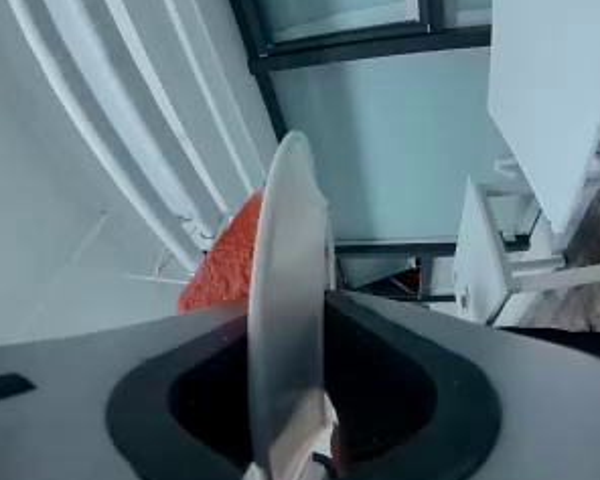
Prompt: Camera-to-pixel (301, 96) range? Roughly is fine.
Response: Around 38 in

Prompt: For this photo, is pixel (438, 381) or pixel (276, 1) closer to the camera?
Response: Pixel (438, 381)

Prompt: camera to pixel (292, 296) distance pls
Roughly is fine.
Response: Around 4 in

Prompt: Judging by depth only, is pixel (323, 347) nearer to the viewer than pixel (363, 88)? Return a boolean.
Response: True

